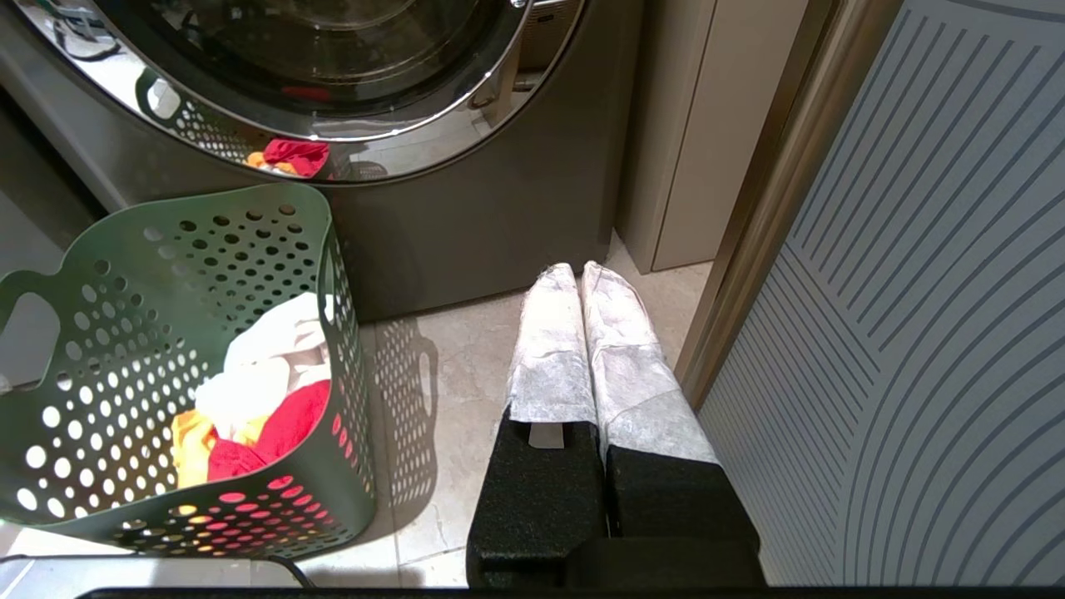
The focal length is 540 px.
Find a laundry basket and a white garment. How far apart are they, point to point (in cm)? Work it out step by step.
Laundry basket: pixel (175, 271), depth ≈ 66.9 cm
White garment: pixel (275, 363), depth ≈ 71.2 cm
Offset in the image plane ≈ 16.1 cm
Depth offset = 71.2 - 66.9 = 4.3 cm
Distance = sqrt(offset in the image plane^2 + depth offset^2) = sqrt(16.1^2 + 4.3^2) = 16.7 cm
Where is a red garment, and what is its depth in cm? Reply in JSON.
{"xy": [304, 155], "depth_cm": 60.2}
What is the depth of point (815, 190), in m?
0.362
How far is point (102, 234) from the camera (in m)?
0.582
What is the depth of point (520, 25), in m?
0.547
